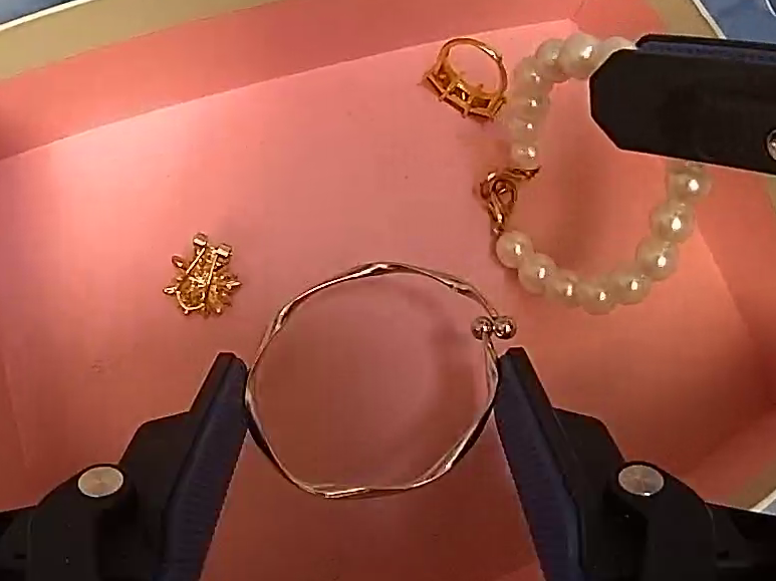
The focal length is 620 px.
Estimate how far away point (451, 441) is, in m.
0.137
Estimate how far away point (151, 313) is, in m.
0.140
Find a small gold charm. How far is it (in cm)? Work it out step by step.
Pixel: (205, 288)
Edge pixels: (181, 311), (223, 245)
Span in pixels = sqrt((223 - 181)^2 + (311 - 245)^2) = 78 px
True span ≈ 1.9 cm
Depth = focal length * true span / span in pixels = 620 * 1.9 / 78 = 15.1 cm
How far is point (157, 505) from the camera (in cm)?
7.3
